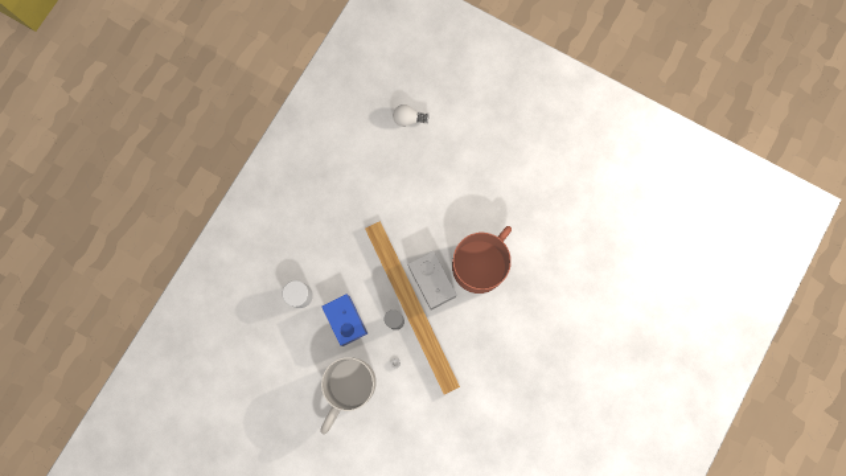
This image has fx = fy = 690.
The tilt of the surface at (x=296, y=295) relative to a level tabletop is 1 deg.
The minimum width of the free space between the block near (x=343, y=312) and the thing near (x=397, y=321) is 3cm.
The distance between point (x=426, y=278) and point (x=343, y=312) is 13cm.
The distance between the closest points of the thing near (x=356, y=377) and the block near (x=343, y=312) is 2cm.
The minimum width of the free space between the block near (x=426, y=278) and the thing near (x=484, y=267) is 1cm.
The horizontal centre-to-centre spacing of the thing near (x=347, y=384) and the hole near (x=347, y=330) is 7cm.
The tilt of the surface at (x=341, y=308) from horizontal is 1 deg.
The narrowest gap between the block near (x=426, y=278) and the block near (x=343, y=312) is 10cm.
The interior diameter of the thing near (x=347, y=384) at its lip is 7cm.
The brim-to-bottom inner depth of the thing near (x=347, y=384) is 6cm.
